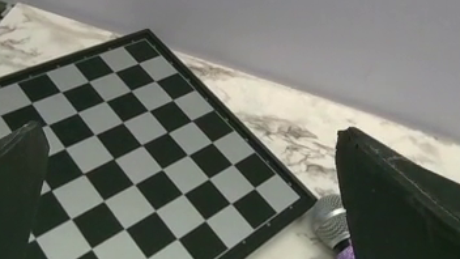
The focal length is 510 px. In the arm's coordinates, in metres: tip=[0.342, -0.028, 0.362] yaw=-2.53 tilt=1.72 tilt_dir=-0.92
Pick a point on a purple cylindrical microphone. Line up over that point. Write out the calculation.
Purple cylindrical microphone: pixel (331, 228)
Where the gripper would land: below the image
Gap right in the image ≈ 0.206 m
Gap up in the image ≈ 0.188 m
Image right, in the arm's axes = (cos(yaw), sin(yaw)) = (cos(-2.53), sin(-2.53)) = (-0.819, -0.574)
Image up, in the arm's axes = (-sin(yaw), cos(yaw)) = (0.574, -0.819)
Move = gap right × image right + gap up × image up = 0.206 × (-0.819, -0.574) + 0.188 × (0.574, -0.819) = (-0.061, -0.272) m
Goal = tip + move = (0.342, -0.028) + (-0.061, -0.272) = (0.281, -0.300) m
Length of the move = √((-0.061)² + (-0.272)²) = 0.279 m
Lined up already (within 0.02 m)? 0.279 ≥ 0.02, so no
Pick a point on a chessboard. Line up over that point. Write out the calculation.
Chessboard: pixel (162, 191)
Where the gripper would land: below the image
Gap right in the image ≈ 0.035 m
Gap up in the image ≈ 0.212 m
Image right, in the arm's axes = (cos(yaw), sin(yaw)) = (cos(-2.53), sin(-2.53)) = (-0.819, -0.574)
Image up, in the arm's axes = (-sin(yaw), cos(yaw)) = (0.574, -0.819)
Move = gap right × image right + gap up × image up = 0.035 × (-0.819, -0.574) + 0.212 × (0.574, -0.819) = (0.093, -0.194) m
Goal = tip + move = (0.342, -0.028) + (0.093, -0.194) = (0.435, -0.222) m
Length of the move = √(0.093² + (-0.194)²) = 0.215 m
Lined up already (within 0.02 m)? 0.215 ≥ 0.02, so no
